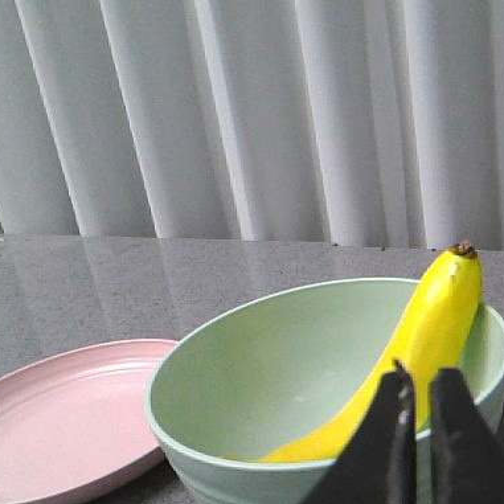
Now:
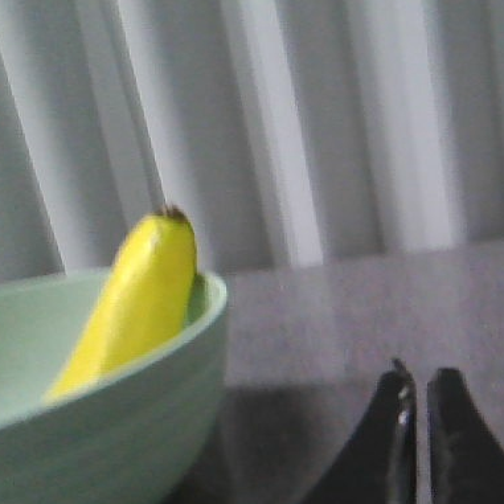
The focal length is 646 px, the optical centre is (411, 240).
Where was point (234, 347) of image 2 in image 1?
hidden
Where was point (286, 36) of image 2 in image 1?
out of view
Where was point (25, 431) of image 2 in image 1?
hidden
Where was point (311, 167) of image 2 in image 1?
out of view
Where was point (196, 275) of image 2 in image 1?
[479, 305]
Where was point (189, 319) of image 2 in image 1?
[470, 340]
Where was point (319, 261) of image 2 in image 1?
out of view
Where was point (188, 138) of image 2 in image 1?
[445, 128]
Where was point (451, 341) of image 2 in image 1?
out of view
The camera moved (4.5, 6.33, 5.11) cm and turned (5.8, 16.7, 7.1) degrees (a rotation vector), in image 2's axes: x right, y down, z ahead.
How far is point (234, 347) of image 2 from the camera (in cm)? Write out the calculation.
In image 1: hidden, so can't triangulate
Depth ~ 49.3 cm
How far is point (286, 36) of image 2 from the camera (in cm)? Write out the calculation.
In image 1: out of view, so can't triangulate
Depth ~ 64.1 cm
